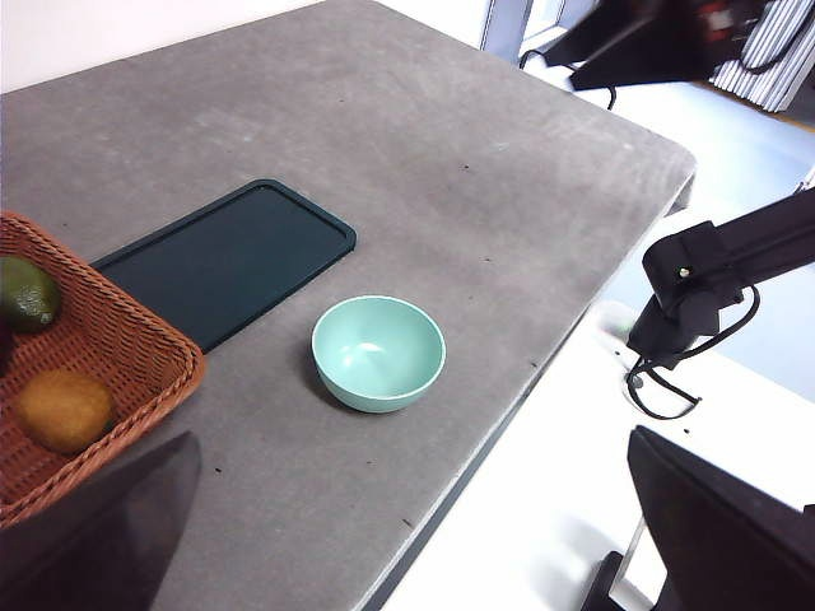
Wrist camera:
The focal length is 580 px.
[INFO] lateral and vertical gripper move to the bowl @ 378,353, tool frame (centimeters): left 3.9, down 17.2
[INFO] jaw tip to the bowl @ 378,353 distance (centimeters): 44.9
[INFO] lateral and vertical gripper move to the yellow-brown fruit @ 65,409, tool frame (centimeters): left 26.0, down 15.0
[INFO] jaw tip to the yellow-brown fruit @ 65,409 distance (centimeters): 40.3
